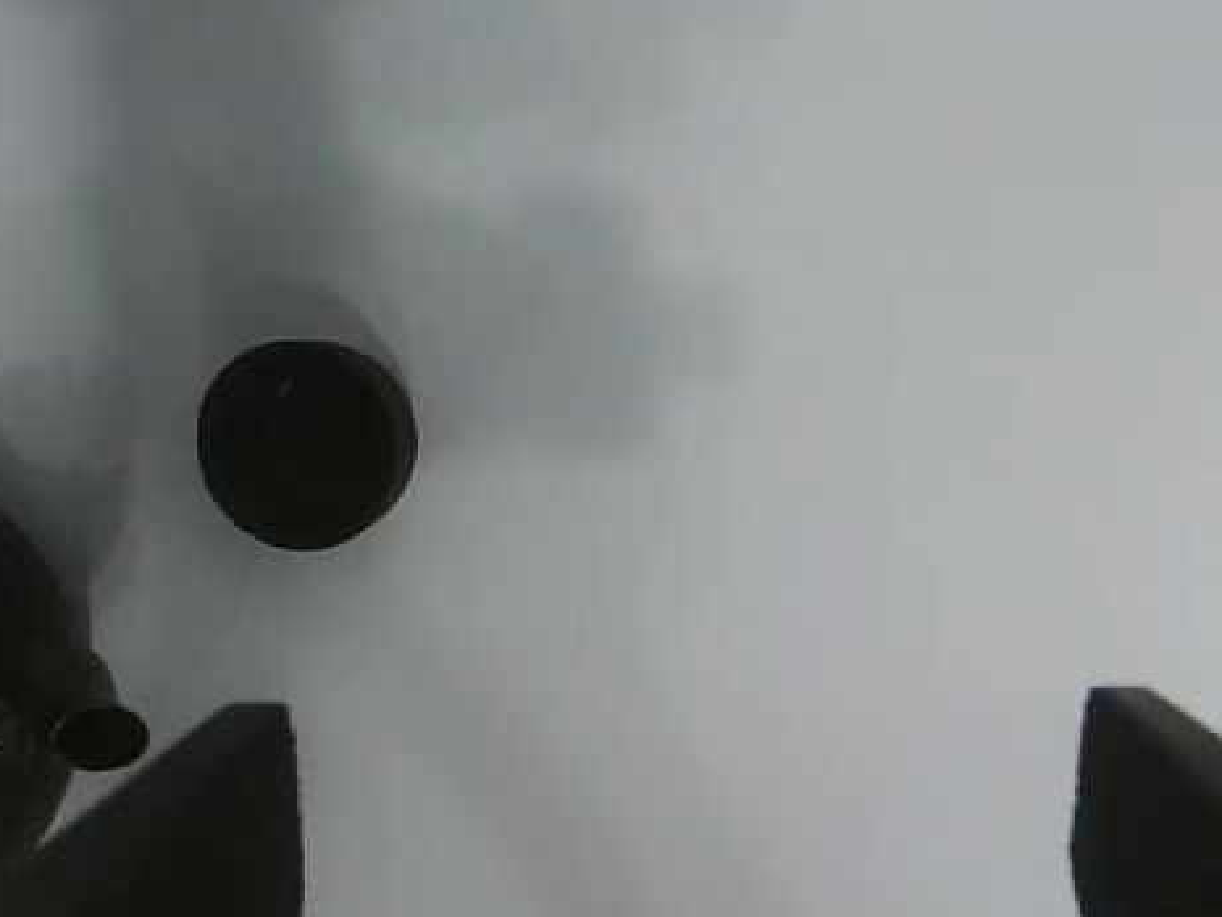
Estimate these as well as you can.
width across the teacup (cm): 5.0
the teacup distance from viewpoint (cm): 31.3
